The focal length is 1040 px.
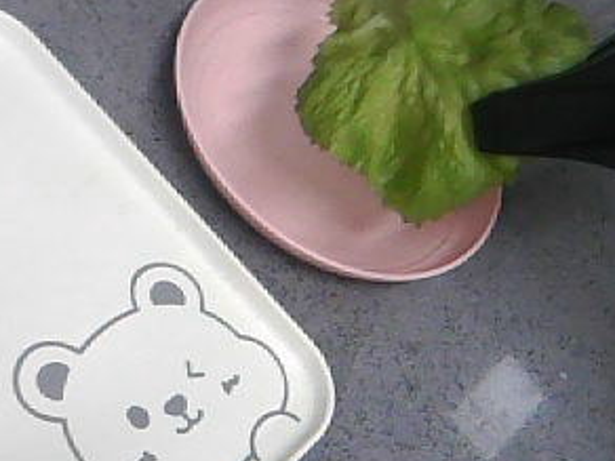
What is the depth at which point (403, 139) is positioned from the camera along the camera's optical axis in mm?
483

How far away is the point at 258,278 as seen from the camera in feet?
1.660

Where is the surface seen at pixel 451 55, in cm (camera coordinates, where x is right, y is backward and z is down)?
(6.5, -47.7, -7.9)

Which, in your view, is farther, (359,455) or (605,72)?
(359,455)

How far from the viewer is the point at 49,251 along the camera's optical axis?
17.92 inches

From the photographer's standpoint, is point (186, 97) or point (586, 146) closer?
point (586, 146)

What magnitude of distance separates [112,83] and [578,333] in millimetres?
292

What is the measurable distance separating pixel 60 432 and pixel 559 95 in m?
0.247

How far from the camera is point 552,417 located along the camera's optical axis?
1.811ft

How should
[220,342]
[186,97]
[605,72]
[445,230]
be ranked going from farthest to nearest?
1. [445,230]
2. [186,97]
3. [220,342]
4. [605,72]

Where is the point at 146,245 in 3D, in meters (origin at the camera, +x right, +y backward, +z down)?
(-0.074, -0.480, 0.007)

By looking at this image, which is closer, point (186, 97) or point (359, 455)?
point (359, 455)

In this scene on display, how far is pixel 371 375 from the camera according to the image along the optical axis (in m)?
0.509

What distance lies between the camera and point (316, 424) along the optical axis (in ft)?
1.534

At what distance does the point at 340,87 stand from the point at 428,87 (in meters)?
0.040

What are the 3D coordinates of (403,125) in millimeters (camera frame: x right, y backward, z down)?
(44, -480, -48)

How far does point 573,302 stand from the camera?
0.605 meters

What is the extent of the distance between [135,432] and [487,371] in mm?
203

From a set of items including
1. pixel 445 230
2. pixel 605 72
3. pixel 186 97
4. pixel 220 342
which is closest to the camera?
pixel 605 72

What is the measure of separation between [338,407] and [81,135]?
0.579ft

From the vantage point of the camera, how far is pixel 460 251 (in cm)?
55.0

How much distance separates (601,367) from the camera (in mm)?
589

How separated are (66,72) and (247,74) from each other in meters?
0.106
